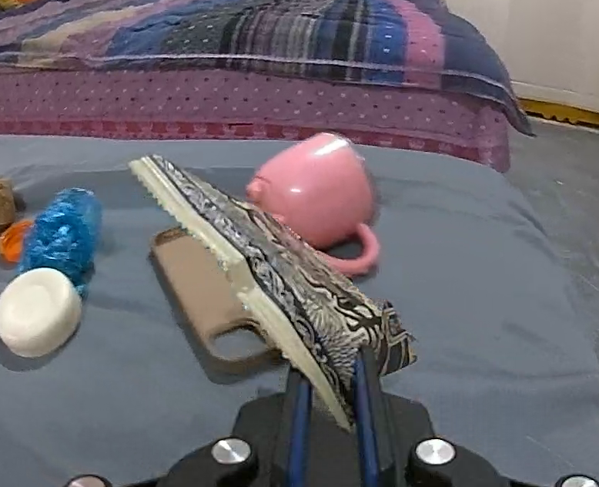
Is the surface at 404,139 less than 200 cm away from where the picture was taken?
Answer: Yes.
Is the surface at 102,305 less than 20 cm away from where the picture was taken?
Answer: No.
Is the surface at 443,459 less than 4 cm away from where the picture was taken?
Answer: No.
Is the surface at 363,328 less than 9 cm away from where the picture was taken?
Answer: No.
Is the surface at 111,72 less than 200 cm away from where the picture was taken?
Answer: Yes.
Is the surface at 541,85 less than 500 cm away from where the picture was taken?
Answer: Yes.
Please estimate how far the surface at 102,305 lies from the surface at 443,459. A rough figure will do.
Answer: Approx. 27 cm.
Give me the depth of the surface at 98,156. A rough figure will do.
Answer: Approx. 47 cm.
